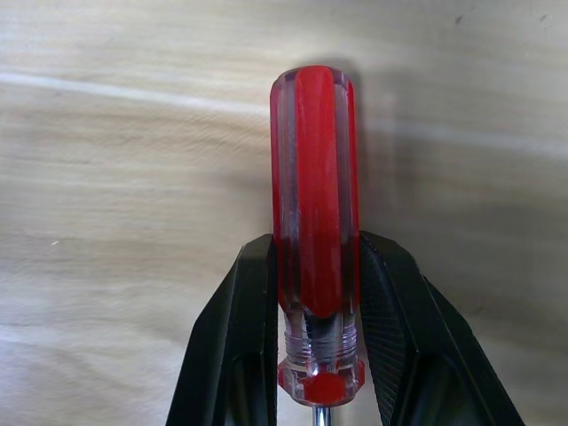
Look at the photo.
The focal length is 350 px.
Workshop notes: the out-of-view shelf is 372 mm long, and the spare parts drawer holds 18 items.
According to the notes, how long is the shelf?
372 mm
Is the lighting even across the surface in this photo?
No, the right side is darker than the left.
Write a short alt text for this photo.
A red and clear screwdriver handle sits between two black gripper fingers above a wood-grain surface.
Compute the norm of the vector from pixel column 469, row 37 to pixel column 76, row 215. Answer in cm. No need to be exact. Tell me briefly.
I'd say 13 cm.
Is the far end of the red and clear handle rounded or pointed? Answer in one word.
Rounded
How much distance separates the camera from pixel column 256, row 304? Answer in cm. No need to be exact. Tell me briefly.
Pixel column 256, row 304 sits about 7 cm away.
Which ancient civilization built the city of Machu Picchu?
The Inca civilization built Machu Picchu.
Say the depth of the screwdriver at column 316, row 240. Answer in cm. No need to be exact. Tell me briefly.
Somewhere near 9 cm.
